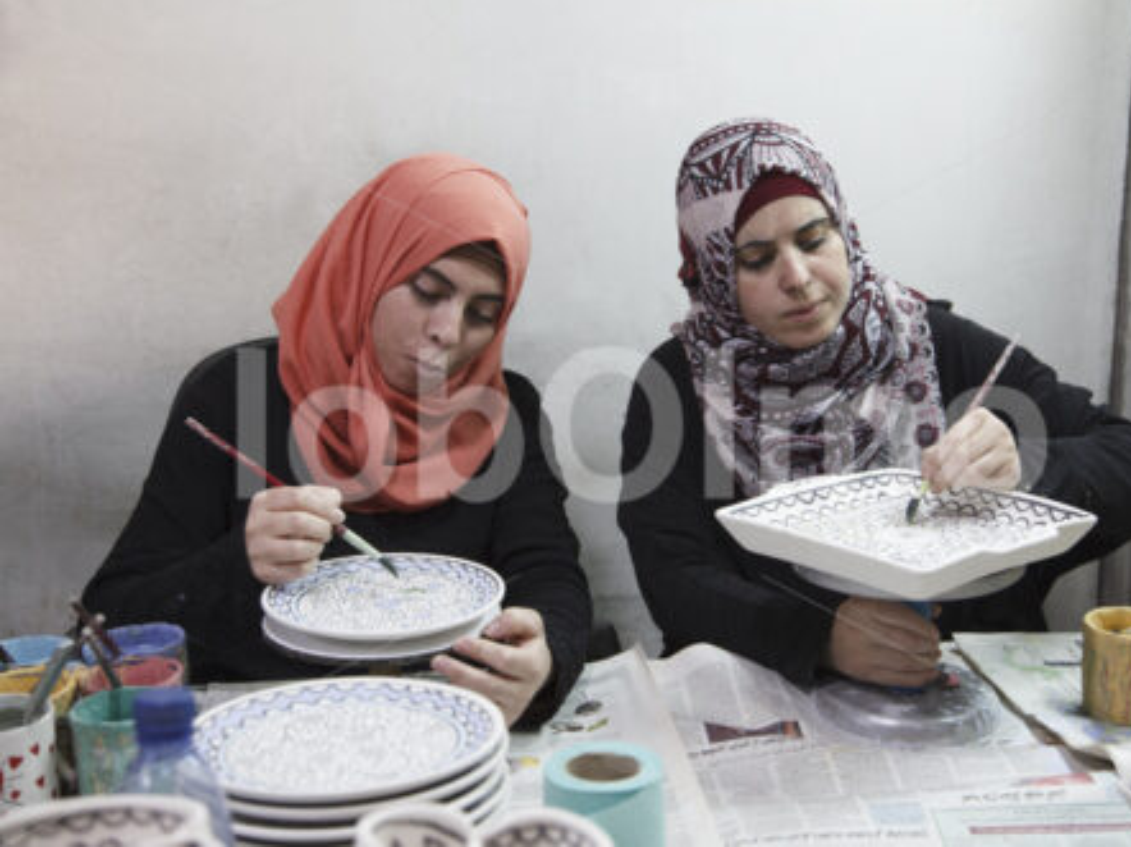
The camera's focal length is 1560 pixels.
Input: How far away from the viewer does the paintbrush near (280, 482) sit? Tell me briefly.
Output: The camera depth at the paintbrush near (280, 482) is 1.39 metres.
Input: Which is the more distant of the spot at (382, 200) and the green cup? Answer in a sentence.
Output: Between the spot at (382, 200) and the green cup, the object deeper in the scene is the spot at (382, 200).
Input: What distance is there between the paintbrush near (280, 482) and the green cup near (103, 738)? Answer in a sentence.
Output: The 3D distance between the paintbrush near (280, 482) and the green cup near (103, 738) comes to 0.38 metres.
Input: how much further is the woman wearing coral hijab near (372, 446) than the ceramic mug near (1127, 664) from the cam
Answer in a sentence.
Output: The depth gap between the ceramic mug near (1127, 664) and the farther woman wearing coral hijab near (372, 446) is 0.27 metres.
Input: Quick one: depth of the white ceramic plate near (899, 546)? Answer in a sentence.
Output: The range from the camera to the white ceramic plate near (899, 546) is 1.25 metres.
